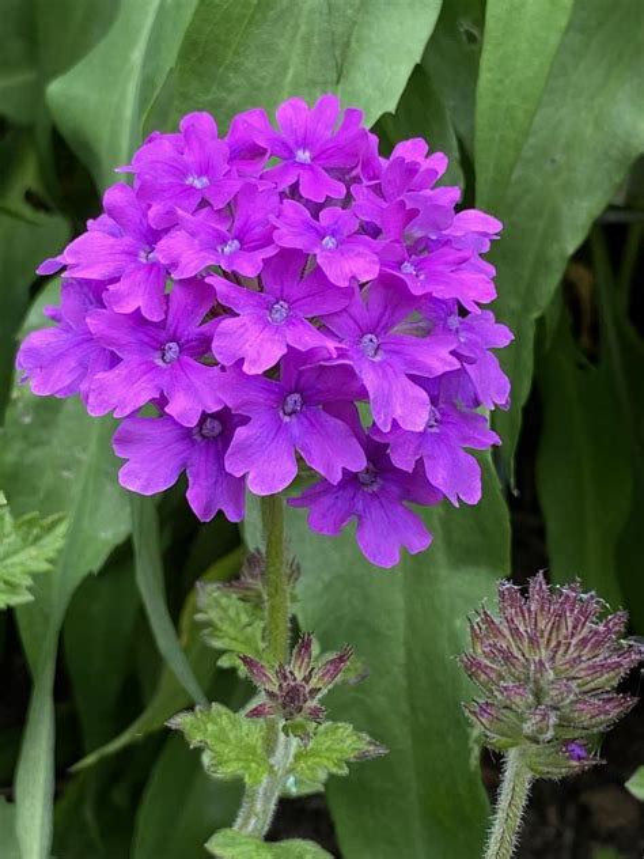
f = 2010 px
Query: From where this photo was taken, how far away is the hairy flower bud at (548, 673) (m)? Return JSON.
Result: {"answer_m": 0.256}
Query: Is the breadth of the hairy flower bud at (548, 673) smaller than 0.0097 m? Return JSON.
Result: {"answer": false}
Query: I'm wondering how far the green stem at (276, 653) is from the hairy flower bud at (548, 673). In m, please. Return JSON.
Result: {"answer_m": 0.046}
